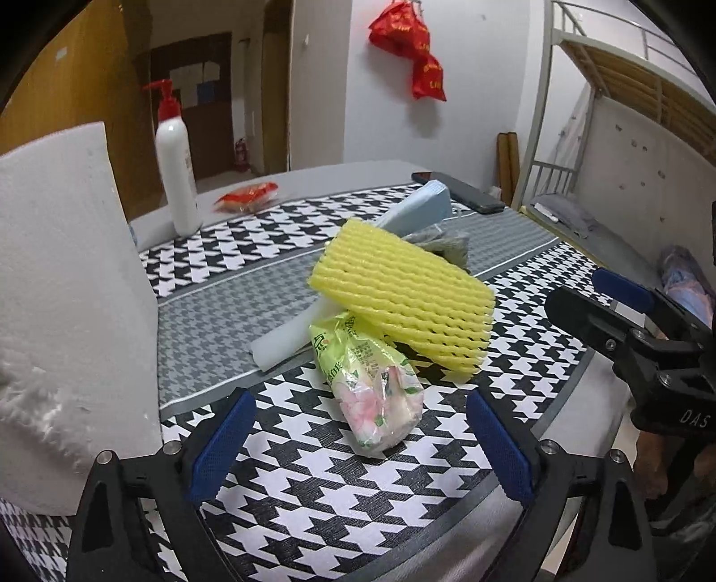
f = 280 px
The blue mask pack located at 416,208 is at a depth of 0.205 m.
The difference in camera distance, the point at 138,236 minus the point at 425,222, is 0.072 m.
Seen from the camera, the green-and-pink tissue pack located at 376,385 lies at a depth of 0.126 m.
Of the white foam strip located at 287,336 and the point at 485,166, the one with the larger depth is the point at 485,166.
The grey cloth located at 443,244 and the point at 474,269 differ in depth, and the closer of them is the grey cloth located at 443,244.
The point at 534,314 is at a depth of 0.211 m.
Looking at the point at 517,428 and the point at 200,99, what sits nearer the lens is the point at 517,428.
